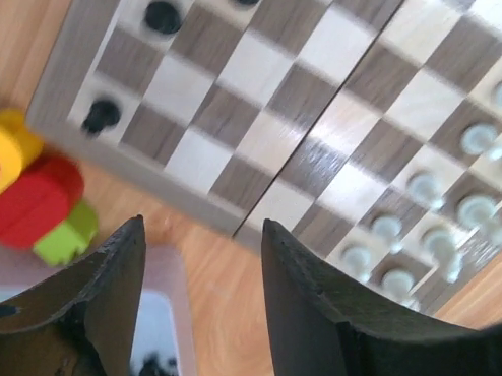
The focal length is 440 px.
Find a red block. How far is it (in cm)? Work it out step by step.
Pixel: (29, 208)
Edges: (16, 180), (56, 224)
Apparent size = sqrt((56 - 16)^2 + (224 - 180)^2) = 59 px
Physical size ≈ 3.6 cm
Distance from the camera = focal length * physical size / apparent size = 440 * 3.6 / 59 = 26.8 cm
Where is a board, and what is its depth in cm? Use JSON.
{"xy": [311, 94], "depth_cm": 23.5}
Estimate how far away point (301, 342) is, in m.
0.088
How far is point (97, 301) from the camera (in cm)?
8.1
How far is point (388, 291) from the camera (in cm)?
27.8
